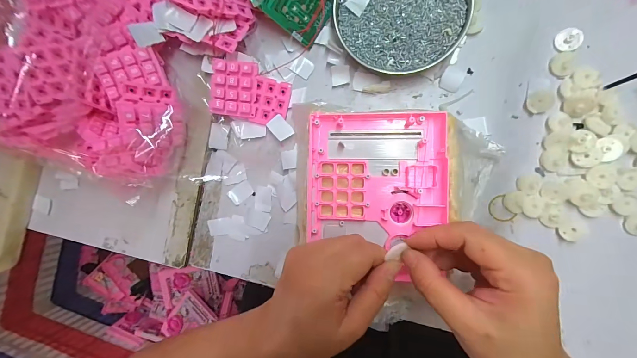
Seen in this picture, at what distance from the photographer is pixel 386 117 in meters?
0.277

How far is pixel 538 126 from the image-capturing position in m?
0.285

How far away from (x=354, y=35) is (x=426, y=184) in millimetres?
177

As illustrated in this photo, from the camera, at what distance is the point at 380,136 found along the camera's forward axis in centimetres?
27.9

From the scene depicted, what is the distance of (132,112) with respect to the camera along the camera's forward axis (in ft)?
0.870

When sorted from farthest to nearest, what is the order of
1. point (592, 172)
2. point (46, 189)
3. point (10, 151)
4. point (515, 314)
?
point (46, 189) → point (10, 151) → point (592, 172) → point (515, 314)

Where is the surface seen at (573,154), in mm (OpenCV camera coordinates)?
(261, -25, 278)

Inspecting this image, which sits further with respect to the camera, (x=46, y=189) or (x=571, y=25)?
(x=46, y=189)

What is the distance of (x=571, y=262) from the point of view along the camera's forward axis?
28.5cm

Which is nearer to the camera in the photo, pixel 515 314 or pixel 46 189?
pixel 515 314

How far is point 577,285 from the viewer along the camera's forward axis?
0.937 ft

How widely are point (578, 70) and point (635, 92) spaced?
6.0 centimetres

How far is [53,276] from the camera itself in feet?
3.082

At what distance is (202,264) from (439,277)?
0.268 m

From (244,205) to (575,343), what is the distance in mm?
382

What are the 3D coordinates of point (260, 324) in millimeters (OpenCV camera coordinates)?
(-47, 117, 219)

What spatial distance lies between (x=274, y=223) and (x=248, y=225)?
0.031m

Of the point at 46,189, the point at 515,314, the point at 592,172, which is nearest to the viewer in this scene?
the point at 515,314

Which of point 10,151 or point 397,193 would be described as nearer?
point 397,193

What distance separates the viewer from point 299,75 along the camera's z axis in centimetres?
31.3

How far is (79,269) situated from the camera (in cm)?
103.1

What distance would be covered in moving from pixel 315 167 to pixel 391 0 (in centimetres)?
19.8

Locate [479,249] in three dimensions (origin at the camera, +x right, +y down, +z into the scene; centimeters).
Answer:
(10.1, 4.5, 17.1)
